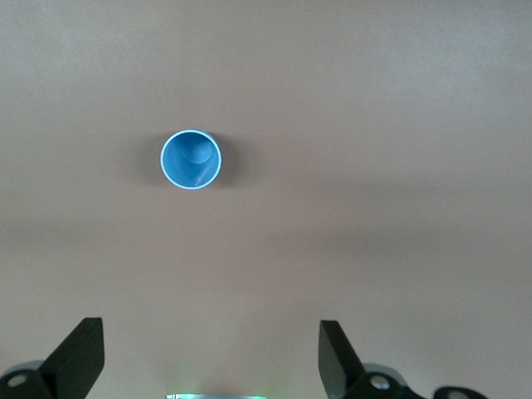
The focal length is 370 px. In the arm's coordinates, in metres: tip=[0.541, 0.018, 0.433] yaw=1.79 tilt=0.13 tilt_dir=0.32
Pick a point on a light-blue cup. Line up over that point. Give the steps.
Light-blue cup: at (191, 155)
Where the gripper would land: (225, 166)
Offset right in the image ≈ -0.053 m
Offset up in the image ≈ 0.019 m
Image right, in the arm's axes = (cos(yaw), sin(yaw)) = (cos(1.79), sin(1.79)) = (-0.217, 0.976)
Image up, in the arm's axes = (-sin(yaw), cos(yaw)) = (-0.976, -0.217)
Move = offset right × image right + offset up × image up = -0.053 × (-0.217, 0.976) + 0.019 × (-0.976, -0.217) = (-0.007, -0.056) m
Target = tip + move = (0.541, 0.018) + (-0.007, -0.056) = (0.534, -0.038) m
Length of the move = √((-0.007)² + (-0.056)²) = 0.056 m
Lined up before the move (within 0.02 m)? 0.056 ≥ 0.02, so no
